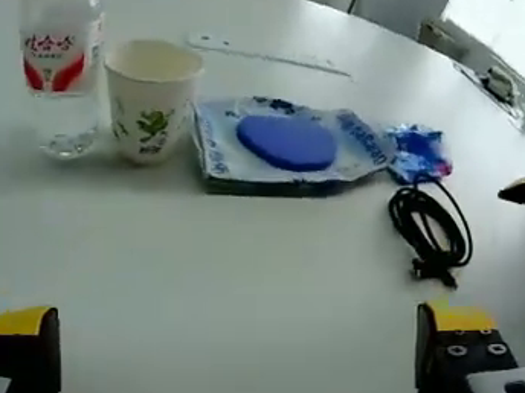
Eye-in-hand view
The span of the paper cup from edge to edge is 2 inches.
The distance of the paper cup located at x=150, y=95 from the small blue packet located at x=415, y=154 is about 13 inches.
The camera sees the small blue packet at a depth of 15 inches.
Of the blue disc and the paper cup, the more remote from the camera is the blue disc.
